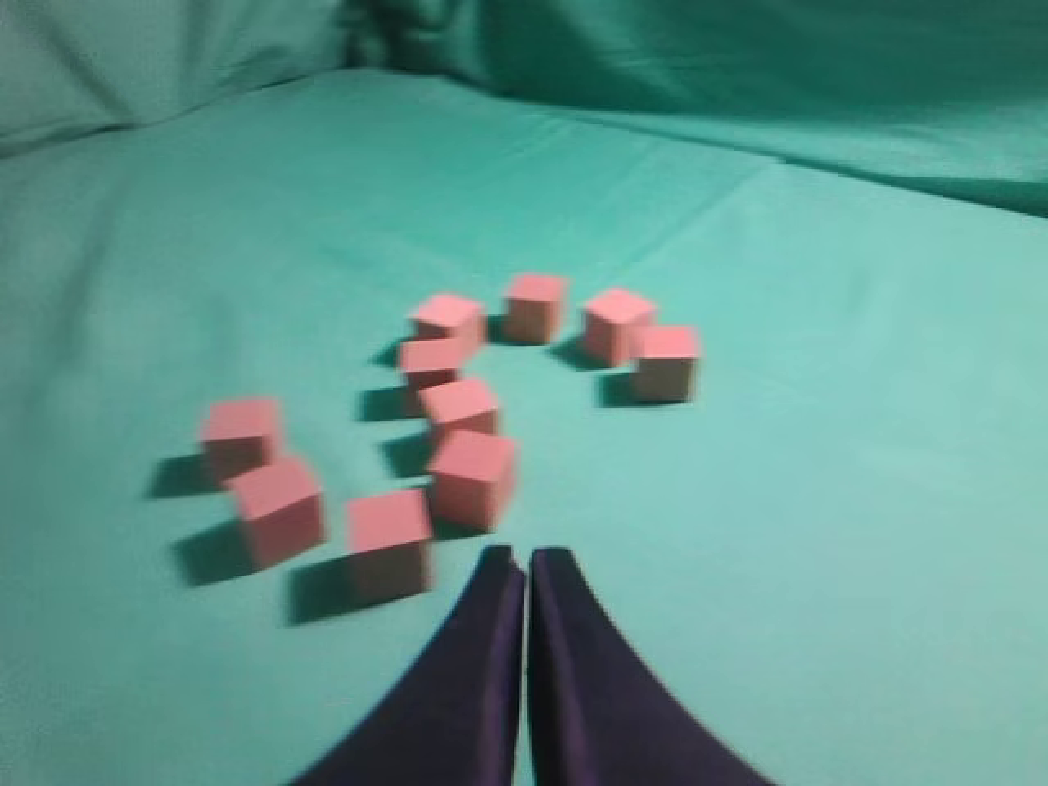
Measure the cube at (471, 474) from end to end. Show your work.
Actual size ~ 4.1 cm
Endpoints: (456, 523), (485, 434)
Size in pixels = sqrt((485 - 456)**2 + (523 - 434)**2) = 94 px
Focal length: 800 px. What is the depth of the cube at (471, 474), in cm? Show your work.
Distance from the camera = focal length * actual size / size in pixels = 800 * 4.1 / 94 = 34.9 cm
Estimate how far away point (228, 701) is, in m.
0.288
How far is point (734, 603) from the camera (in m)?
0.317
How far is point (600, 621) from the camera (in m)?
0.093
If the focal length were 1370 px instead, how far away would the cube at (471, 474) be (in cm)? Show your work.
Distance from the camera = focal length * actual size / size in pixels = 1370 * 4.1 / 94 = 59.8 cm
